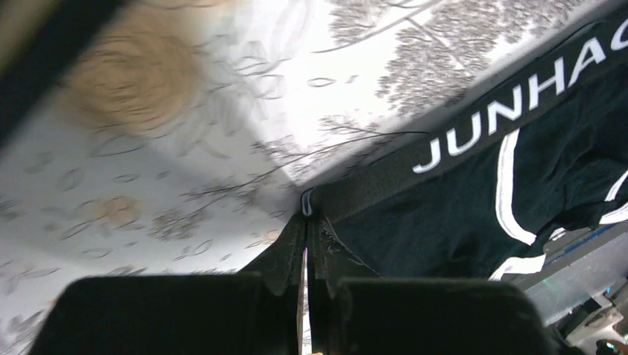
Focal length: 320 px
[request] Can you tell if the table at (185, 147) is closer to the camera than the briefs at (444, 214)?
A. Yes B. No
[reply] A.
